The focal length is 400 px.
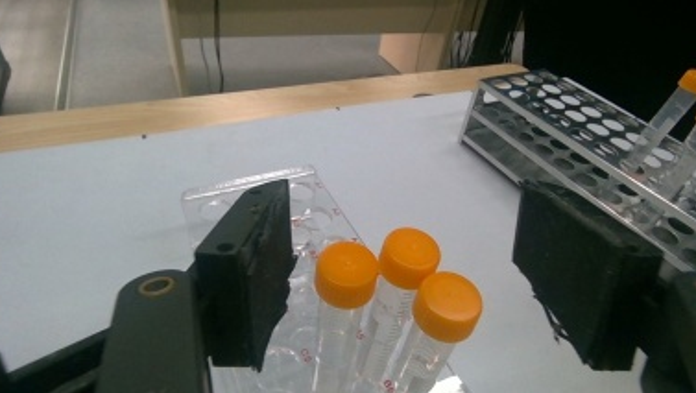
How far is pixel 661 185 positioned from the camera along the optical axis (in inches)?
10.89

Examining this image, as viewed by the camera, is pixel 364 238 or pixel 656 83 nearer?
pixel 364 238

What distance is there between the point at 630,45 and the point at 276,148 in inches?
44.74

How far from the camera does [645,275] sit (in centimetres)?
6.8

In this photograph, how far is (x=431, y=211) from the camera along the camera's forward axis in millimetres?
340

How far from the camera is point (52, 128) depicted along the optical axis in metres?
0.401

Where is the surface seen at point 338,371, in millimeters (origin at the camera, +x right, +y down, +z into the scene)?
(-4, 69, 157)

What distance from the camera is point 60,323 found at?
23.1 centimetres

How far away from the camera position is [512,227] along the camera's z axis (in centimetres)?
33.6

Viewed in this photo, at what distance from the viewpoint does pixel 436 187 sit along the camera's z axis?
0.366m

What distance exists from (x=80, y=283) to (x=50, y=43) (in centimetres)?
232.9

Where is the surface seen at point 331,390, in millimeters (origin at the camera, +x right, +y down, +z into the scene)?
(-6, 74, 151)

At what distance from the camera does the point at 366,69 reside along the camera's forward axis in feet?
7.223

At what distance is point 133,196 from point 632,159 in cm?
38.6

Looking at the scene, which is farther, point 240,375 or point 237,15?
point 237,15

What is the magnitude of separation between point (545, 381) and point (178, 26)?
1.527m

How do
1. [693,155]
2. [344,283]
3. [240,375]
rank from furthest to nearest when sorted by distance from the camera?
[693,155] → [240,375] → [344,283]

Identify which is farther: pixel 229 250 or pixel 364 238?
pixel 364 238

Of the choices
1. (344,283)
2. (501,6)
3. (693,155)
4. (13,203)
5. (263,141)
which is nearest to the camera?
(344,283)

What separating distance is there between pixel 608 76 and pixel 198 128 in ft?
3.958

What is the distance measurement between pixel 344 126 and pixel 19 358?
0.314m

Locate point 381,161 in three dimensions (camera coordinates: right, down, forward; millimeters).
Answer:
(32, -34, 386)

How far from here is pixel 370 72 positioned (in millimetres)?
2163
